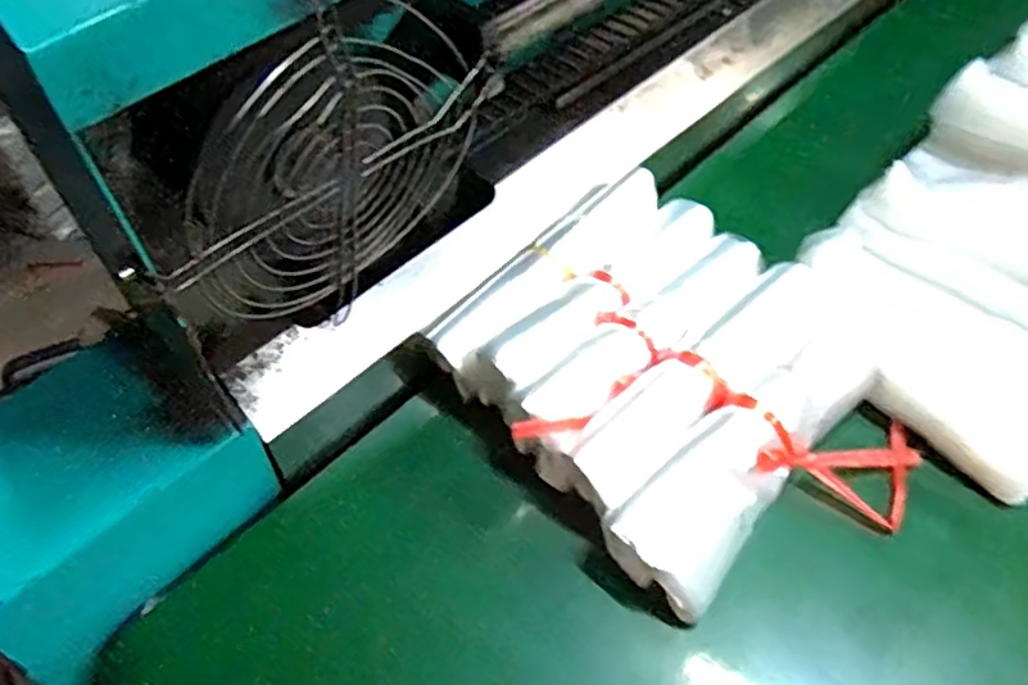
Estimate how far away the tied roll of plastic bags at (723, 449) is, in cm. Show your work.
Endpoints: (834, 327), (642, 587)
Physical size ≈ 19.2 cm
Apparent size = √((834 - 642)² + (587 - 327)²) = 323 px
Focal length ≈ 750 px
Distance = focal length · physical size / apparent size = 750 · 19.2 / 323 = 44.6 cm
